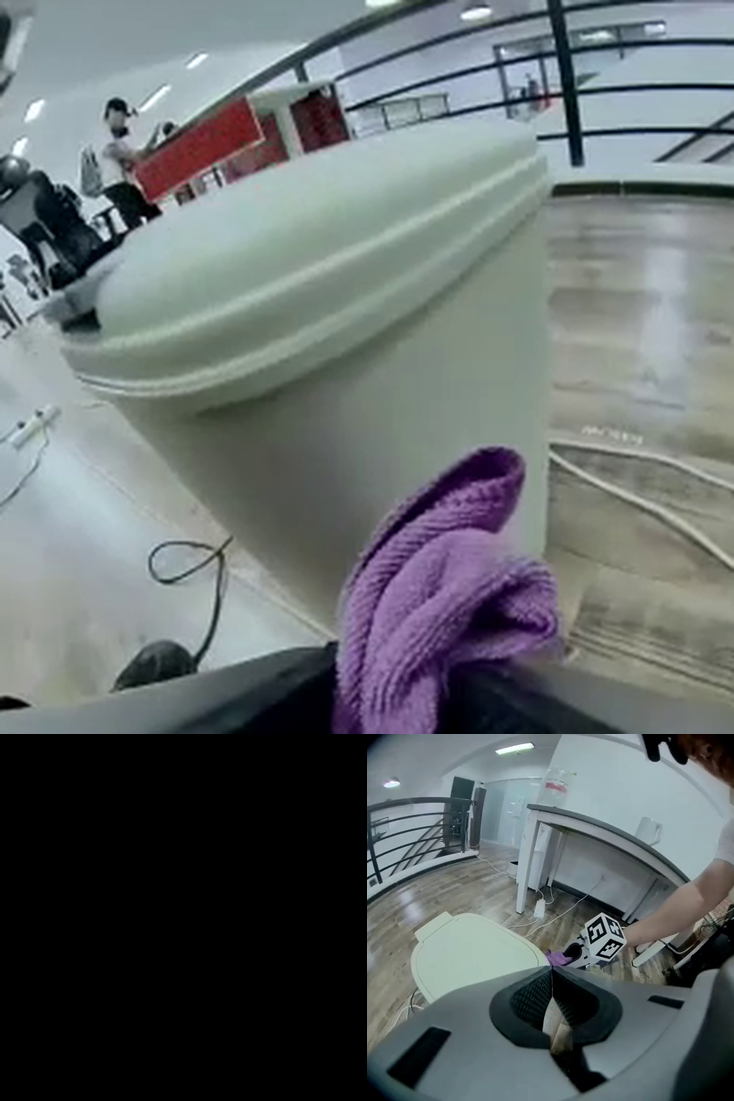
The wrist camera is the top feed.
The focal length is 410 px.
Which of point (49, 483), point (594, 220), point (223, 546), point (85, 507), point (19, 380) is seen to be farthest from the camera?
point (19, 380)

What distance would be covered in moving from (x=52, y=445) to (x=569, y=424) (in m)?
1.457

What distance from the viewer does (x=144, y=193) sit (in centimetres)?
236.4

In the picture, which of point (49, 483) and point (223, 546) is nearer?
point (223, 546)

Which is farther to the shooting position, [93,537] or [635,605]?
[93,537]

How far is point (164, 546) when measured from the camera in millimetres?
593

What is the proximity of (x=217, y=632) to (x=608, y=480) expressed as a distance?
529 mm

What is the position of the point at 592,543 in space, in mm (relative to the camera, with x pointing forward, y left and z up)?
(382, -248, -186)

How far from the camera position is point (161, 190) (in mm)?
2267

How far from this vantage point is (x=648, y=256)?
37.87 inches

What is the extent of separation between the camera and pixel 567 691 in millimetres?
60

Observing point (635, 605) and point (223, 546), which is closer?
point (635, 605)

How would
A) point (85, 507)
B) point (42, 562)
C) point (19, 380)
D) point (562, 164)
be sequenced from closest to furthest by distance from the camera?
point (42, 562), point (85, 507), point (562, 164), point (19, 380)

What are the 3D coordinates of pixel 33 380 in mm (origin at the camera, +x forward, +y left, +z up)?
(2090, 1970, -1)

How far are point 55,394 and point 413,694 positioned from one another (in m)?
2.120

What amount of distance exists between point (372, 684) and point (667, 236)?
140.4 cm

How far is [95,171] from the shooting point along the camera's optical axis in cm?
302.1

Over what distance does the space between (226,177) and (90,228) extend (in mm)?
914

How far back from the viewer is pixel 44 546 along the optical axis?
70.5 cm

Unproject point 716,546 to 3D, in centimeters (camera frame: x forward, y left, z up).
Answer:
(32.1, -37.5, -17.5)

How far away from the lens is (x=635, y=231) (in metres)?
1.143

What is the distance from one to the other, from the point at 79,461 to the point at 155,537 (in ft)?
1.803

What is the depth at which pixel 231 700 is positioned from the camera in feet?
0.201
